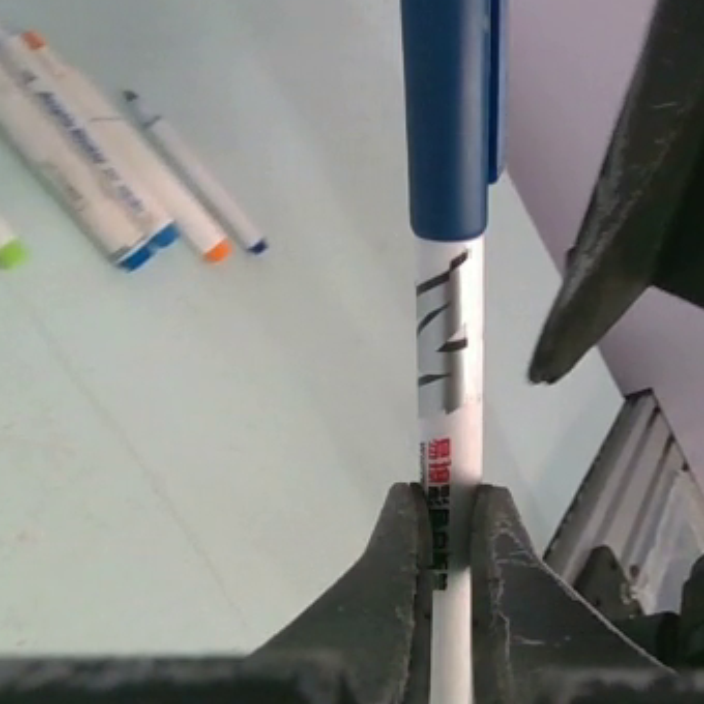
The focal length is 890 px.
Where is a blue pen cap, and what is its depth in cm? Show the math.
Position in the image: (466, 71)
Endpoints: (404, 71), (504, 71)
Size in pixels = 504 - 404 = 100 px
Actual size ~ 1.3 cm
Distance from the camera = focal length * actual size / size in pixels = 890 * 1.3 / 100 = 11.6 cm
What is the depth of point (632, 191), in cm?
18.4
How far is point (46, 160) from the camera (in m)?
0.32
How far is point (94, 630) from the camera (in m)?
0.29
